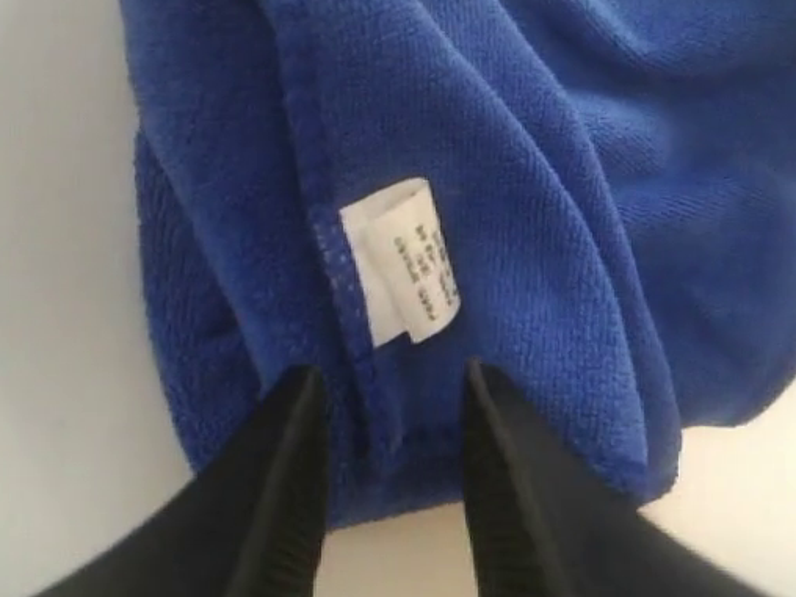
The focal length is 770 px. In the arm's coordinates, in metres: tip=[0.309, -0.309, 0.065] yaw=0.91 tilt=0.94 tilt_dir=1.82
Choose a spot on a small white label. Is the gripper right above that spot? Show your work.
Small white label: pixel (409, 259)
Where the gripper would land: (333, 426)
Gap right in the image ≈ 0.006 m
Gap up in the image ≈ 0.027 m
Image right, in the arm's axes = (cos(yaw), sin(yaw)) = (cos(0.91), sin(0.91)) = (0.614, 0.790)
Image up, in the arm's axes = (-sin(yaw), cos(yaw)) = (-0.790, 0.614)
Move = gap right * image right + gap up * image up = 0.006 * (0.614, 0.790) + 0.027 * (-0.790, 0.614) = (-0.018, 0.021) m
New position = tip + move = (0.309, -0.309) + (-0.018, 0.021) = (0.291, -0.288) m
Distance to move = sqrt((-0.018)^2 + 0.021^2) = 0.028 m
Lined up (within 0.02 m)? 0.028 >= 0.02, so no
